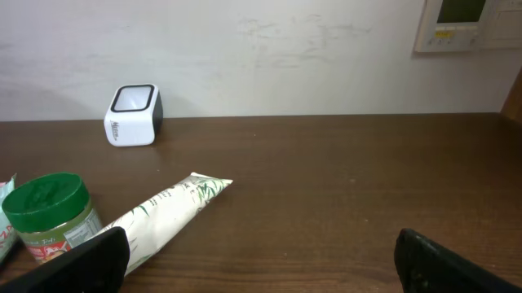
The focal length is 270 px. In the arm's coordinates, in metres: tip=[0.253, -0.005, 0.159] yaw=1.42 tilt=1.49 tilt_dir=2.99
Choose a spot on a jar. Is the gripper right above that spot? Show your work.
Jar: pixel (50, 211)
Spot straight below the gripper: below the image
Gap right in the image ≈ -0.196 m
Gap up in the image ≈ 0.116 m
Image right, in the arm's axes = (cos(yaw), sin(yaw)) = (cos(1.42), sin(1.42)) = (0.150, 0.989)
Image up, in the arm's axes = (-sin(yaw), cos(yaw)) = (-0.989, 0.150)
Move = gap right · image right + gap up · image up = -0.196 · (0.150, 0.989) + 0.116 · (-0.989, 0.150) = (-0.144, -0.176) m
New position = tip + move = (0.253, -0.005) + (-0.144, -0.176) = (0.109, -0.181) m
Length of the move = √((-0.144)² + (-0.176)²) = 0.227 m
Lined up (within 0.02 m)? 0.227 ≥ 0.02, so no
